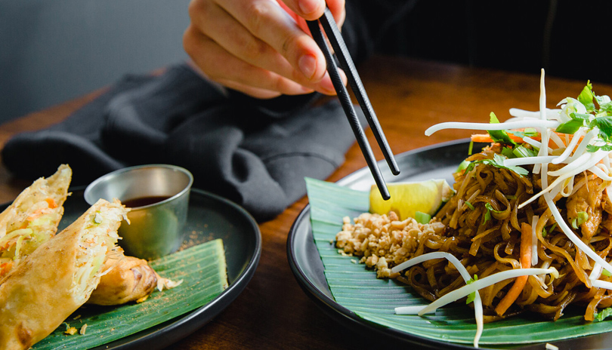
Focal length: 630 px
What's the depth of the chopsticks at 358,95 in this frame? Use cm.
Roughly 35.5 centimeters.
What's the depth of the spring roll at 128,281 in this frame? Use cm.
Roughly 34.5 centimeters.
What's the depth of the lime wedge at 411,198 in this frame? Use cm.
Roughly 40.7 centimeters.
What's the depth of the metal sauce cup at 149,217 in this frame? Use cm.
Roughly 39.2 centimeters.
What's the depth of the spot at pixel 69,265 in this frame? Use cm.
Roughly 31.9 centimeters.
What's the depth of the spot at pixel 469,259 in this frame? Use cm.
Roughly 35.4 centimeters.
